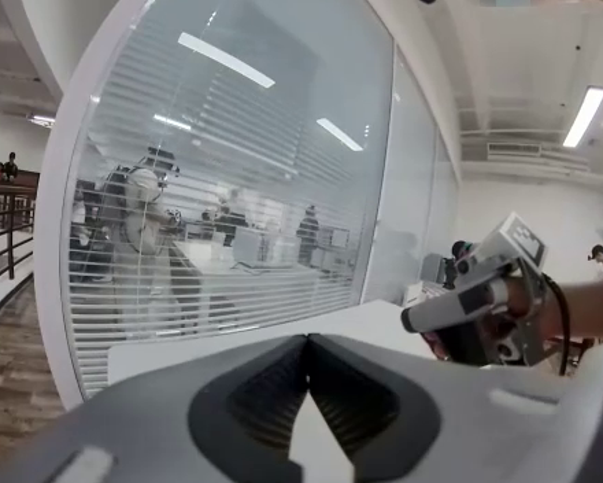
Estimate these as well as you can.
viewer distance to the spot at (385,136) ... 95 cm
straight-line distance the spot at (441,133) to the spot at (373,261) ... 196 cm
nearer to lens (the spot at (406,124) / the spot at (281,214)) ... the spot at (281,214)
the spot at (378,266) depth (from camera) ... 109 cm
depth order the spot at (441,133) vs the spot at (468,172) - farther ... the spot at (468,172)
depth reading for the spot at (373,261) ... 103 cm
